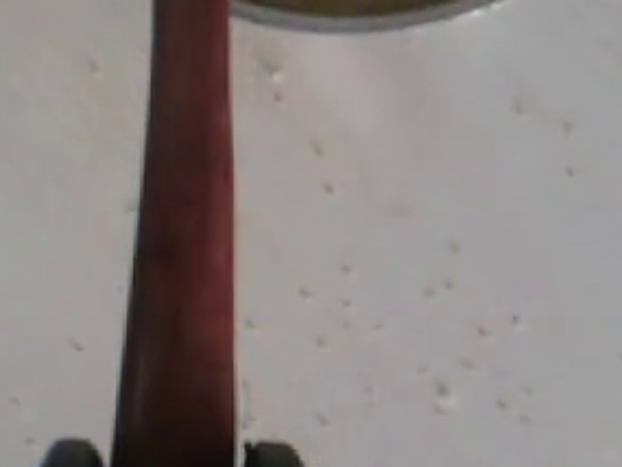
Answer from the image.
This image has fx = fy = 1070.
What depth would a depth sensor at the camera report for pixel (564, 175)?
A) 27.3 centimeters B) 14.9 centimeters
Answer: A
what is distance of pixel (435, 75) to the camera
A) 13.6 centimeters B) 7.1 centimeters C) 25.8 centimeters D) 49.2 centimeters
Answer: C
Let me know the depth of pixel (483, 262).
A) 57.6 centimeters B) 27.3 centimeters C) 121.7 centimeters
Answer: B
What's the distance from my viewpoint to pixel (618, 241)?
A) 16.0 centimeters B) 28.0 centimeters
Answer: B
What distance separates pixel (400, 300) from the camera?
A) 3.8 centimeters B) 14.0 centimeters C) 7.2 centimeters D) 27.0 centimeters
Answer: D
Which object lies further away from the lens, pixel (51, 293) or pixel (551, 420)?
A) pixel (51, 293) B) pixel (551, 420)
Answer: B
How far from pixel (435, 75) is pixel (483, 262)?
A) 9.5 centimeters B) 4.9 centimeters C) 2.5 centimeters
Answer: B
